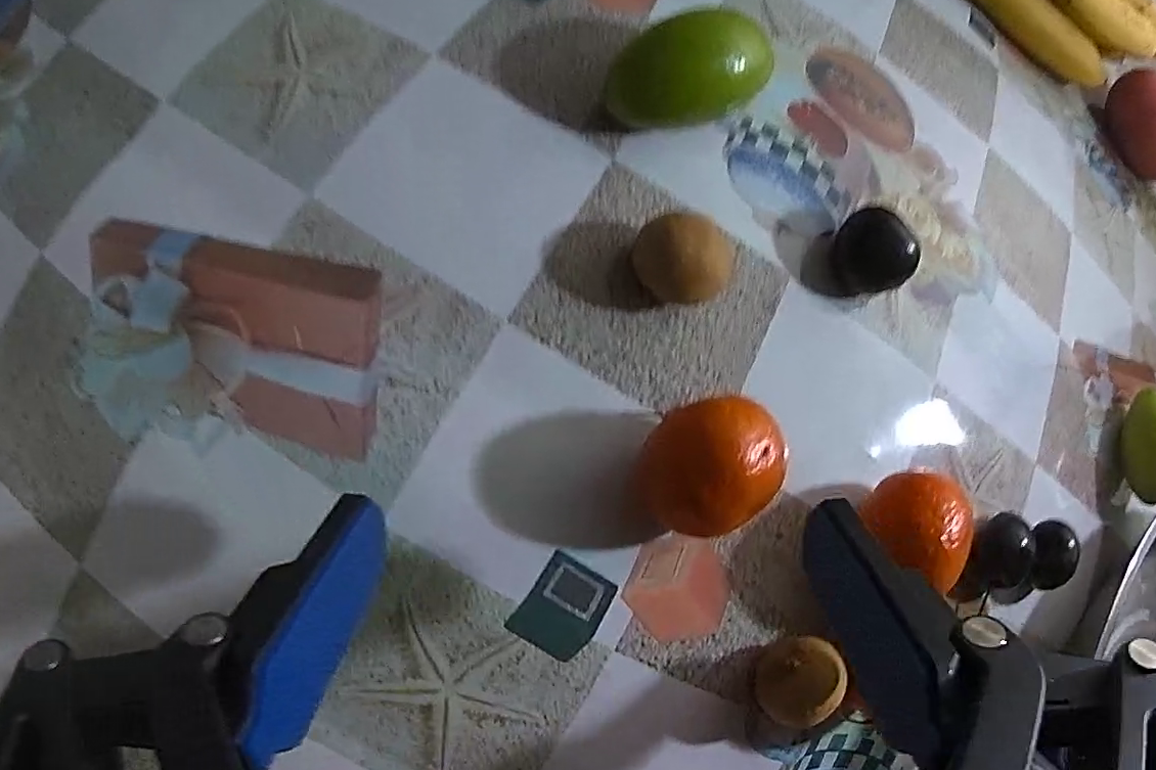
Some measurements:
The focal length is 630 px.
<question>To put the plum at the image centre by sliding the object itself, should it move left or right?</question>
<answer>left</answer>
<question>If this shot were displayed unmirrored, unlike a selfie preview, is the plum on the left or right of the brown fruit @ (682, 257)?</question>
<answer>right</answer>
